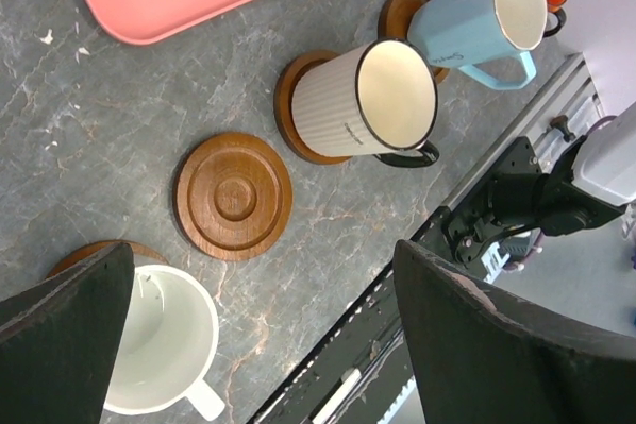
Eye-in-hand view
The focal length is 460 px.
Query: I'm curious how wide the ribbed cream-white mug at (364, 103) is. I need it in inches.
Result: 3.3 inches
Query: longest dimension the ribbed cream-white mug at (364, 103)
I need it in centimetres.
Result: 12.1 centimetres
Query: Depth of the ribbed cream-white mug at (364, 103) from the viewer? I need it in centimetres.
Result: 37.4 centimetres
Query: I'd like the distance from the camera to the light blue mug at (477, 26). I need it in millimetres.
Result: 415 millimetres
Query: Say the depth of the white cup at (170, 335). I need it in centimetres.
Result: 33.4 centimetres
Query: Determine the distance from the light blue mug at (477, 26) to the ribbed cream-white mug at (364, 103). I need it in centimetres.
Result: 14.3 centimetres
